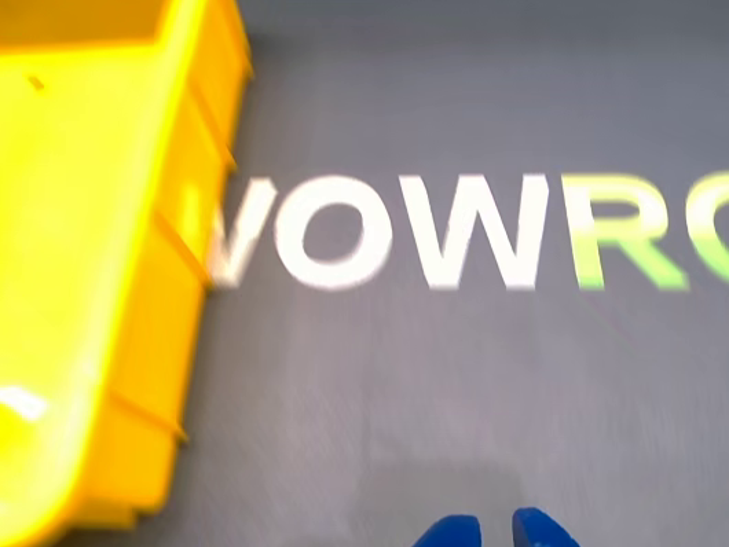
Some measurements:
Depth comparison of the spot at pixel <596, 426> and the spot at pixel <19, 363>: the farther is the spot at pixel <19, 363>.
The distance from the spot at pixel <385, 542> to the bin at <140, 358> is 0.098 metres.
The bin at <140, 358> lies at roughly 0.151 metres from the camera.
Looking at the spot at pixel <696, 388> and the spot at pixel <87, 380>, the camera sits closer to the spot at pixel <87, 380>.
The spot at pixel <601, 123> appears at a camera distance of 0.230 metres.
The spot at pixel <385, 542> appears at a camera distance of 0.154 metres.
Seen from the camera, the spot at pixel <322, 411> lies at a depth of 0.179 metres.
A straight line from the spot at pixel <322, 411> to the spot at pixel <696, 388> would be 0.134 metres long.
